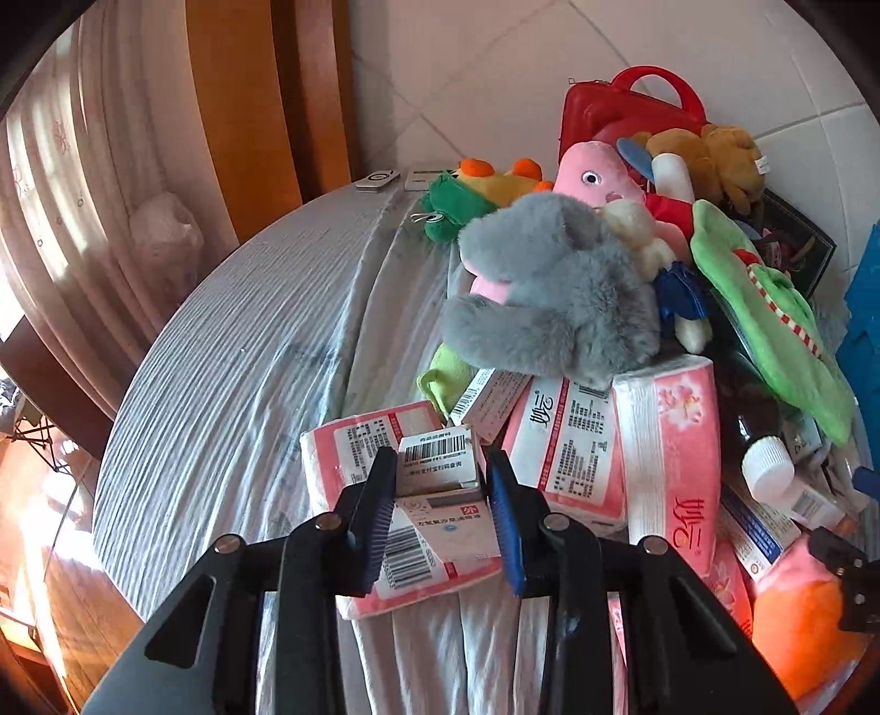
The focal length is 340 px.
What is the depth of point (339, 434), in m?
0.189
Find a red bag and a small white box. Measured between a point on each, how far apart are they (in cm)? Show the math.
Red bag: at (600, 110), depth: about 33.6 cm
Small white box: at (487, 403), depth: about 19.9 cm
Gap across the image: about 44.3 cm
Depth gap = 33.6 - 19.9 = 13.7 cm
Distance = sqrt(gap across the image^2 + depth gap^2) = sqrt(44.3^2 + 13.7^2) = 46.4 cm
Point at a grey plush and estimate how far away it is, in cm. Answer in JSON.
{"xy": [578, 314], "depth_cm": 15.7}
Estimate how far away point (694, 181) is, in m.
0.269
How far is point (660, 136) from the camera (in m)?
0.277
